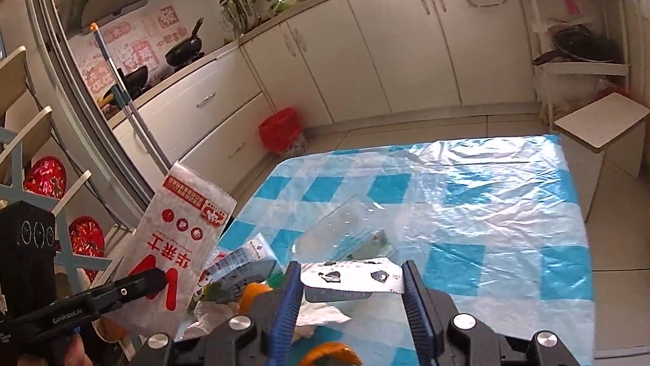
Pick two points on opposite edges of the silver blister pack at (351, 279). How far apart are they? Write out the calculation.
Physical size ≈ 4.1 cm
Edges: (303, 284), (401, 275)
Apparent size = sqrt((401 - 303)^2 + (284 - 275)^2) = 98 px
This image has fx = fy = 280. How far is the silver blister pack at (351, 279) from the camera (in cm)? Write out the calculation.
Distance from the camera = focal length * physical size / apparent size = 280 * 4.1 / 98 = 11.7 cm
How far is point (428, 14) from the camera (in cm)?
95.4
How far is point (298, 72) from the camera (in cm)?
141.7
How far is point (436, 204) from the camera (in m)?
0.316
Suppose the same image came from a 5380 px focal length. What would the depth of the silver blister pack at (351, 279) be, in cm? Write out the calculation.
Distance from the camera = focal length * physical size / apparent size = 5380 * 4.1 / 98 = 225.1 cm
